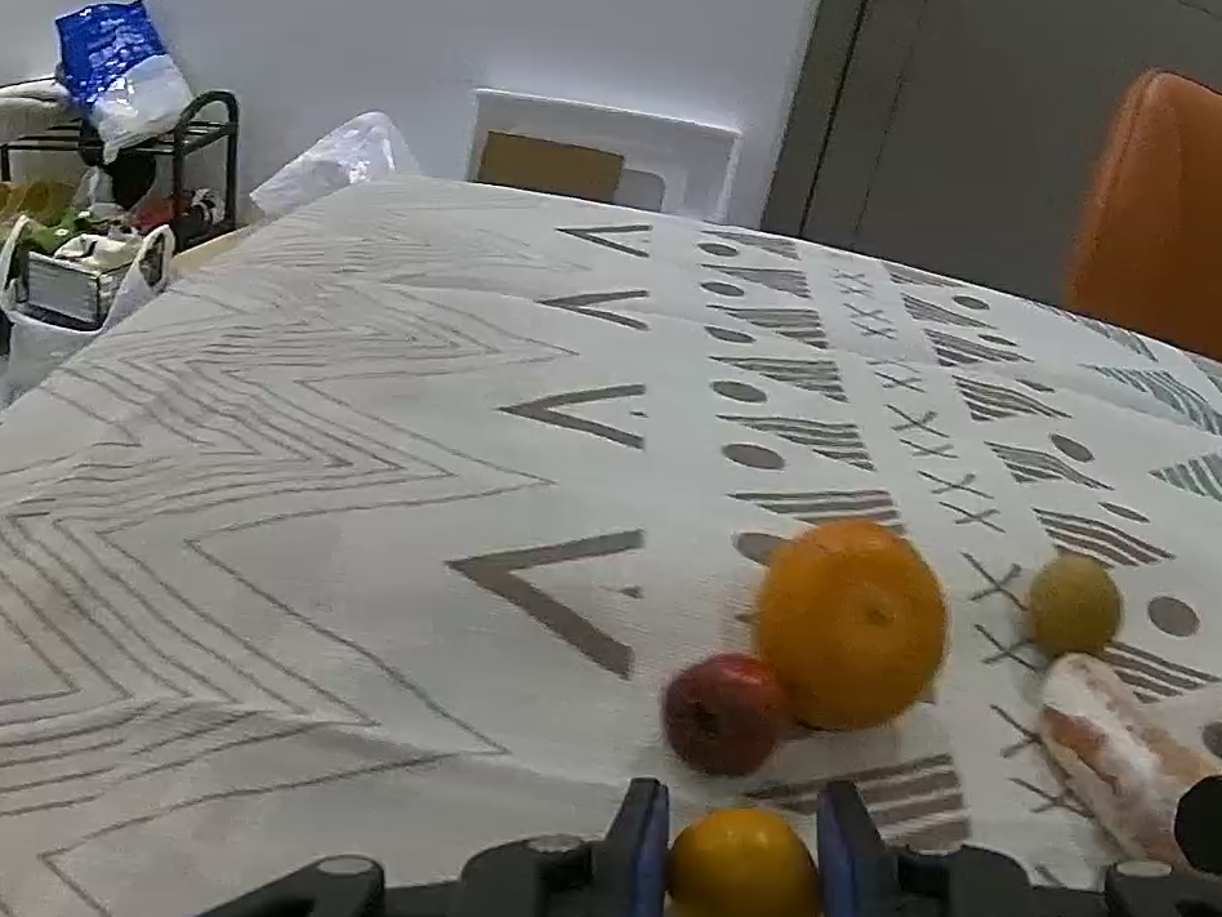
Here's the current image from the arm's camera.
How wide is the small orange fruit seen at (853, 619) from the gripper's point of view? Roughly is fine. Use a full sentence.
Edge to edge, the small orange fruit seen at (853, 619) spans 4 centimetres.

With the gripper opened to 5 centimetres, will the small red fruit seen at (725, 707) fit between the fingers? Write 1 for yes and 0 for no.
1

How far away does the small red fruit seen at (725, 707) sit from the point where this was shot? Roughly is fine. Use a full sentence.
By my estimate, the small red fruit seen at (725, 707) is 18 centimetres from the camera.

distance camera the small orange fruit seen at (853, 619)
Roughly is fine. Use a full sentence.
Measured from the camera, the small orange fruit seen at (853, 619) is 19 centimetres away.

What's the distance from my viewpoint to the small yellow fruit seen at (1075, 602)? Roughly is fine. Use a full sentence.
From the lens, the small yellow fruit seen at (1075, 602) is about 23 centimetres away.

